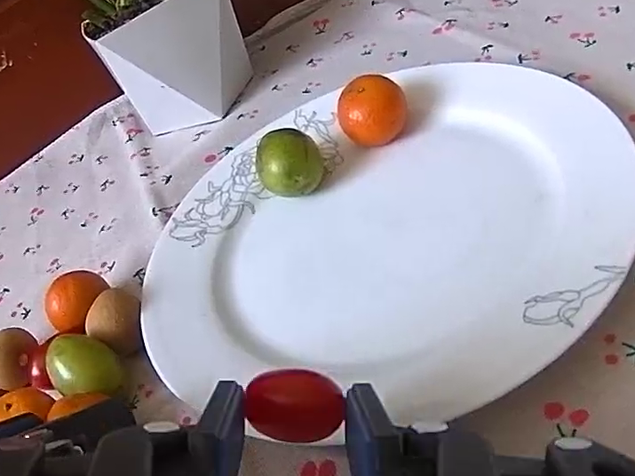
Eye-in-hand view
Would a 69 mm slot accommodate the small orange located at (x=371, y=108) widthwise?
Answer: yep
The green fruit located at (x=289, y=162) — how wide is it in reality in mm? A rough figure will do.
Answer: approximately 31 mm
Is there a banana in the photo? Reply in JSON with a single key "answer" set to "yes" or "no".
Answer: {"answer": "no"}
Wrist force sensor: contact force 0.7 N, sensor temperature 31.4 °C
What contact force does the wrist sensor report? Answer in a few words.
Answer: 0.7 N
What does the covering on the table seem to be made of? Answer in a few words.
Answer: printed fabric
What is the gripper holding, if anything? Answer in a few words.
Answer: a small red tomato
